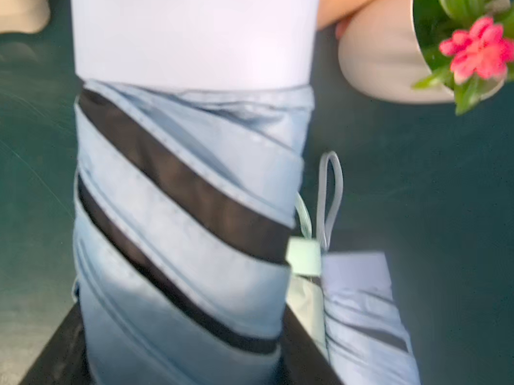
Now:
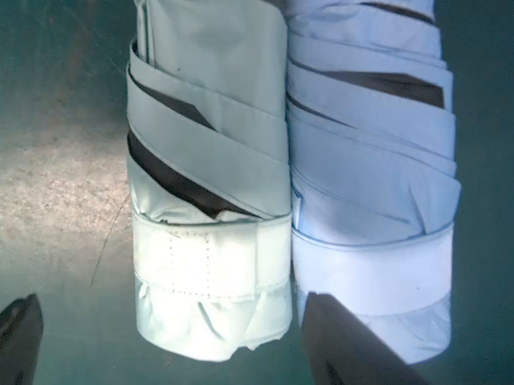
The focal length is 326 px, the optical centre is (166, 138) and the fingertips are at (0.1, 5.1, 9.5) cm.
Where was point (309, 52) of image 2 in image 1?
[336, 312]
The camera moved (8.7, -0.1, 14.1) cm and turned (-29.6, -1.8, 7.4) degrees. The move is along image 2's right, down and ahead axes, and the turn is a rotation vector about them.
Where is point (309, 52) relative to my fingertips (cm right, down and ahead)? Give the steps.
Match in image 1: (336, 312)
Lens distortion: small, but non-square pixels can throw off triangulation
Depth by eye ≈ 11.9 cm
Right of the camera ≈ 5.2 cm
Down from the camera ≈ -2.9 cm
From the fingertips = (right, down, depth) - fingertips = (5.2, -2.9, 11.9) - (0.1, 5.1, 9.5) = (5.1, -8.0, 2.4) cm
Between the fingers? no
